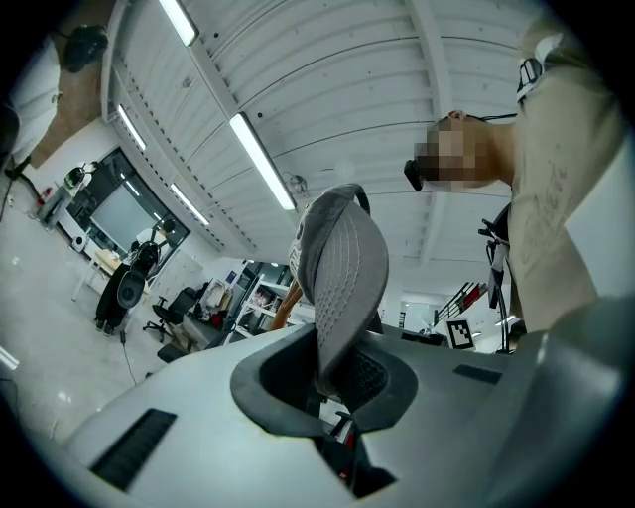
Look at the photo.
How far from the camera would you say point (454, 271) is? Use metres. Just the number. 2.16
How far away from the viewer does point (309, 156) sit? Use metres. Just the number. 1.53
Estimate the distance between the camera and point (225, 195). Use metres. Just the number. 2.53
I need to know which of point (218, 276) and point (255, 293) is farther from the camera. point (218, 276)
How far does point (229, 216) lie from the point of view of this shot? Use metres. Just the number. 3.07
At what distance from the camera does point (375, 218) appear? Use metres. Just the number. 1.93
Estimate the distance that separates point (225, 195) and point (255, 293). Use metres. Just the number. 1.93
